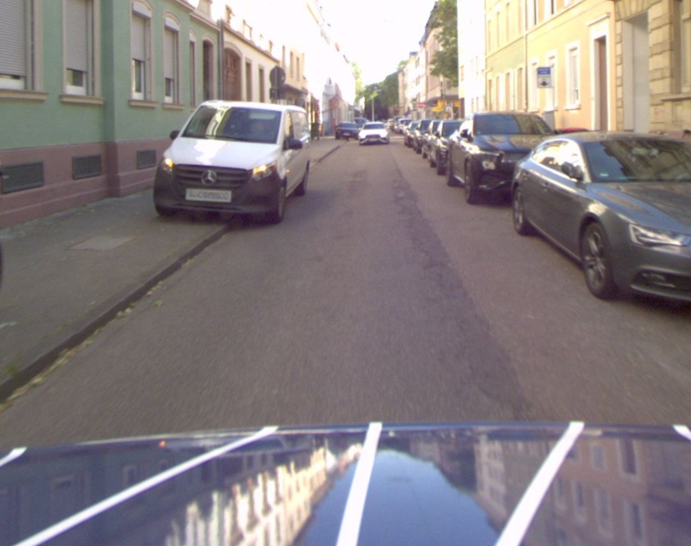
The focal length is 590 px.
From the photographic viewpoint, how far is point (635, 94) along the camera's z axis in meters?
14.6

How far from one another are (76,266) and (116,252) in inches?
28.1

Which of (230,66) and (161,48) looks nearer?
(161,48)

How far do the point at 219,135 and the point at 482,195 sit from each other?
478 centimetres

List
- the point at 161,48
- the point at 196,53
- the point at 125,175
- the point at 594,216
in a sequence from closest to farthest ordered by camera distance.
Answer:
the point at 594,216 < the point at 125,175 < the point at 161,48 < the point at 196,53

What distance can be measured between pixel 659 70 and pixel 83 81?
1188 centimetres

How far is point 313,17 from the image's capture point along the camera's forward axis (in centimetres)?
4478

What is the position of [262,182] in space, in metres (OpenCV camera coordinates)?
(-1.23, -1.34, 8.80)

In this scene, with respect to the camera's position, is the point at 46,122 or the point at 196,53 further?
the point at 196,53

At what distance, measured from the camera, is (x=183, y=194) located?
8500 millimetres

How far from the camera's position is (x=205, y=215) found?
8573 mm

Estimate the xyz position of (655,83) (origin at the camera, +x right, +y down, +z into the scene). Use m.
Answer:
(7.05, -4.19, 12.57)

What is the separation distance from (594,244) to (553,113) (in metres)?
16.1

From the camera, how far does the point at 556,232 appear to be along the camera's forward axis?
239 inches

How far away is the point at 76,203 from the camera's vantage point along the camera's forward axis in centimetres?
1001

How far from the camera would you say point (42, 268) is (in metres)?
6.93

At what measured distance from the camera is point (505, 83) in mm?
28369

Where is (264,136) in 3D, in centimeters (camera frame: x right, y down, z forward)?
(-147, -244, 1054)

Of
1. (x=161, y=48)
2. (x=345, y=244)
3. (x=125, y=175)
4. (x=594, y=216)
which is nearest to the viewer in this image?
(x=594, y=216)

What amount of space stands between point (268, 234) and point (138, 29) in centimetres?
607

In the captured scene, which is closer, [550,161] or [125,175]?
[550,161]

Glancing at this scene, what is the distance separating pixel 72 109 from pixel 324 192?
5808mm

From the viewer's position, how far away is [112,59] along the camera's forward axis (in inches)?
418
